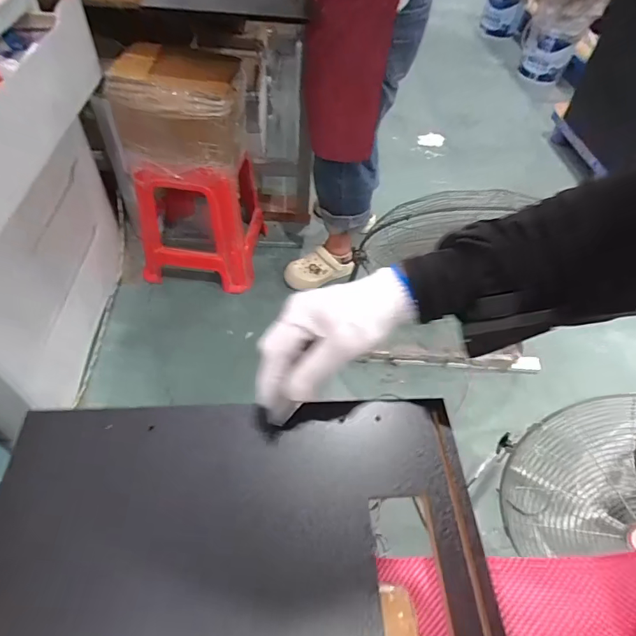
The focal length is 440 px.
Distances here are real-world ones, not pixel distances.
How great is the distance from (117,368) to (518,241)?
1.100 metres

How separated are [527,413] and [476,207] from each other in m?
0.584

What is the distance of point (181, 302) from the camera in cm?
138.0

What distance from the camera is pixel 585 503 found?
88.6 cm

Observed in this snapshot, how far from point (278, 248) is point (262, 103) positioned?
70.0 cm

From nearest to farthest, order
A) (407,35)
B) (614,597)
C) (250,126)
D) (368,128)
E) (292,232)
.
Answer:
(614,597) < (407,35) < (368,128) < (292,232) < (250,126)

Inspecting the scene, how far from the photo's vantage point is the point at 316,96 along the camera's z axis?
129.1 cm

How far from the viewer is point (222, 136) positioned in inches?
43.70

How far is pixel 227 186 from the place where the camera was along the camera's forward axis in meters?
1.203

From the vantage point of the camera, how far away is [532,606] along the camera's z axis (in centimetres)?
30.5

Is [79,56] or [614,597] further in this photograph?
[79,56]

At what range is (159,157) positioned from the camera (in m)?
1.105

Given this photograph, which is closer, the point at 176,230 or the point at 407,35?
the point at 407,35

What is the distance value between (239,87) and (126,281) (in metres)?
0.677

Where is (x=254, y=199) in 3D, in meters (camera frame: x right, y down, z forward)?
(-0.233, -0.436, 1.604)

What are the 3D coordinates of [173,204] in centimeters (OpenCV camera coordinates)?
(-52.7, -41.3, 159.8)

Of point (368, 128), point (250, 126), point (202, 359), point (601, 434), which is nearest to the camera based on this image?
point (601, 434)

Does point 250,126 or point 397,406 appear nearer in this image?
point 397,406

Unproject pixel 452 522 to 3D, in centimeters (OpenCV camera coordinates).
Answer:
(10.6, 16.1, 34.5)

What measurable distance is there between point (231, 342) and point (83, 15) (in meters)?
0.837

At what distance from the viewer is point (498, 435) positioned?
3.867ft

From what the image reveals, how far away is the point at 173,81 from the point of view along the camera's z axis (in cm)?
103.3

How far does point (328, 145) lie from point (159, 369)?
0.960m
